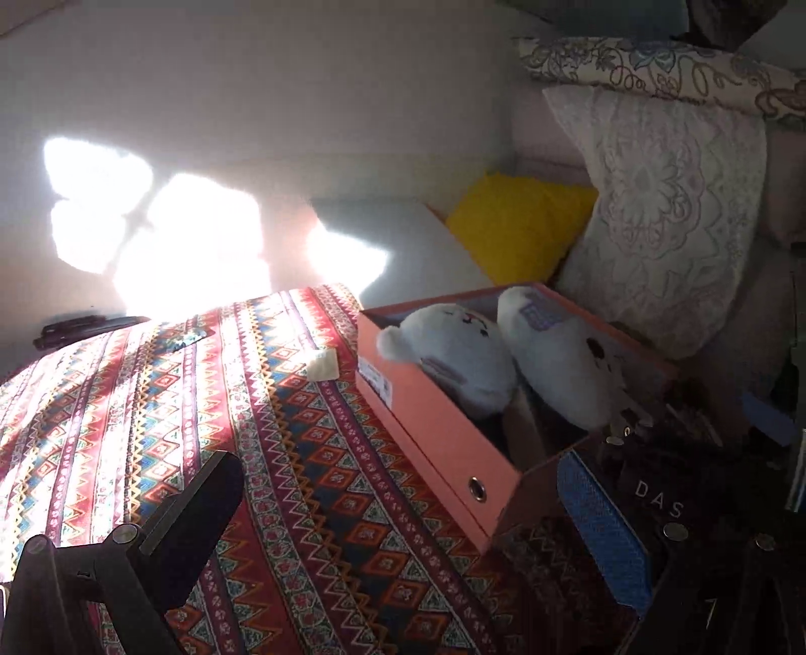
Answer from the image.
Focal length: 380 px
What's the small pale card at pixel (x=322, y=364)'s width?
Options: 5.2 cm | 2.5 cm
5.2 cm
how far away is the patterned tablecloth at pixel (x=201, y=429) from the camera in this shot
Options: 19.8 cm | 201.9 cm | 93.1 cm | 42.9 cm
42.9 cm
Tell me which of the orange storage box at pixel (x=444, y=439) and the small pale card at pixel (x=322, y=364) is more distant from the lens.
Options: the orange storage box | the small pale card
the small pale card
